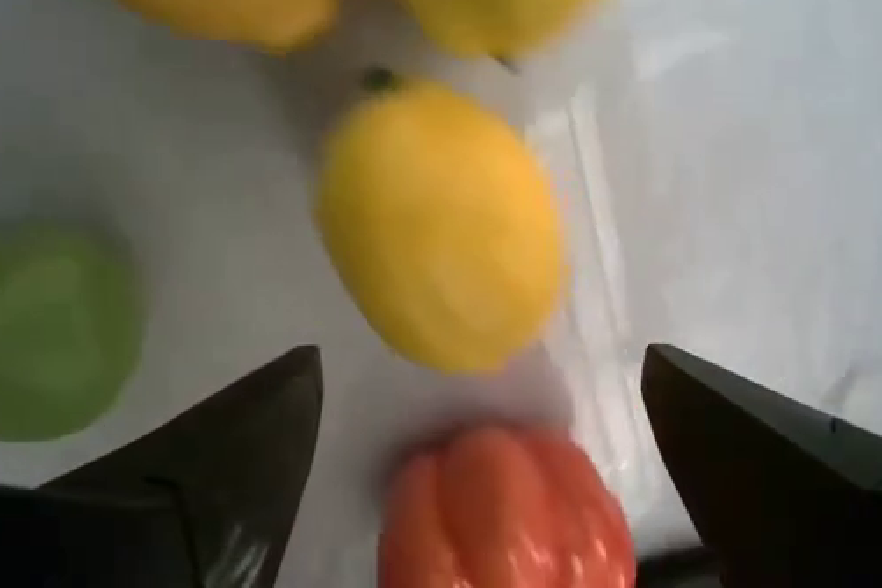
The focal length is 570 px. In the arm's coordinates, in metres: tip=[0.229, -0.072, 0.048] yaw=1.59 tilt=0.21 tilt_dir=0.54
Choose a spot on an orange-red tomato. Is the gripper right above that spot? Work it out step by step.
Orange-red tomato: pixel (503, 509)
Going straight down, the gripper lands at: (482, 367)
Offset right in the picture ≈ 0.008 m
Offset up in the picture ≈ -0.048 m
Picture right, in the arm's axes = (cos(yaw), sin(yaw)) = (cos(1.59), sin(1.59)) = (-0.019, 1.000)
Picture up, in the arm's axes = (-sin(yaw), cos(yaw)) = (-1.000, -0.019)
Move = offset right × picture right + offset up × picture up = 0.008 × (-0.019, 1.000) + (-0.048) × (-1.000, -0.019) = (0.048, 0.009) m
Goal = tip + move = (0.229, -0.072) + (0.048, 0.009) = (0.277, -0.063) m
Length of the move = √(0.048² + 0.009²) = 0.049 m
Lined up (within 0.02 m)? 0.049 ≥ 0.02, so no
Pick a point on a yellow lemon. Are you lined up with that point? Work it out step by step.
Yellow lemon: pixel (441, 220)
Going straight down, the gripper lands at: (482, 367)
Offset right in the picture ≈ -0.008 m
Offset up in the picture ≈ 0.030 m
Picture right, in the arm's axes = (cos(yaw), sin(yaw)) = (cos(1.59), sin(1.59)) = (-0.019, 1.000)
Picture up, in the arm's axes = (-sin(yaw), cos(yaw)) = (-1.000, -0.019)
Move = offset right × picture right + offset up × picture up = -0.008 × (-0.019, 1.000) + 0.030 × (-1.000, -0.019) = (-0.030, -0.009) m
Goal = tip + move = (0.229, -0.072) + (-0.030, -0.009) = (0.199, -0.081) m
Length of the move = √((-0.030)² + (-0.009)²) = 0.031 m
Lined up (within 0.02 m)? 0.031 ≥ 0.02, so no
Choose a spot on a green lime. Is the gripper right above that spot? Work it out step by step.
Green lime: pixel (23, 329)
Going straight down, the gripper lands at: (482, 367)
Offset right in the picture ≈ -0.090 m
Offset up in the picture ≈ 0.007 m
Picture right, in the arm's axes = (cos(yaw), sin(yaw)) = (cos(1.59), sin(1.59)) = (-0.019, 1.000)
Picture up, in the arm's axes = (-sin(yaw), cos(yaw)) = (-1.000, -0.019)
Move = offset right × picture right + offset up × picture up = -0.090 × (-0.019, 1.000) + 0.007 × (-1.000, -0.019) = (-0.005, -0.090) m
Goal = tip + move = (0.229, -0.072) + (-0.005, -0.090) = (0.224, -0.162) m
Length of the move = √((-0.005)² + (-0.090)²) = 0.090 m
Lined up (within 0.02 m)? 0.090 ≥ 0.02, so no
